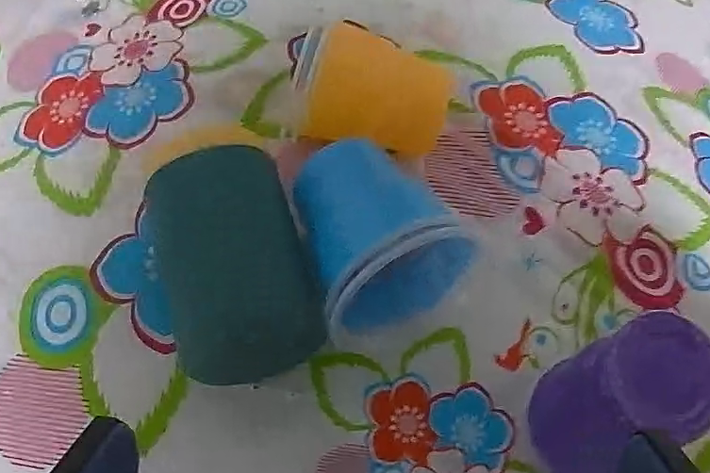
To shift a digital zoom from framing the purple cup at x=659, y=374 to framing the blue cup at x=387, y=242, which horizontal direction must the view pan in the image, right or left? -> left
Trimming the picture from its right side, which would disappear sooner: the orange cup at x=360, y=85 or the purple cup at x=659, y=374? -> the purple cup
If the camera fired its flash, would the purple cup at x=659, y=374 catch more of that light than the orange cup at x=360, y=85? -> yes
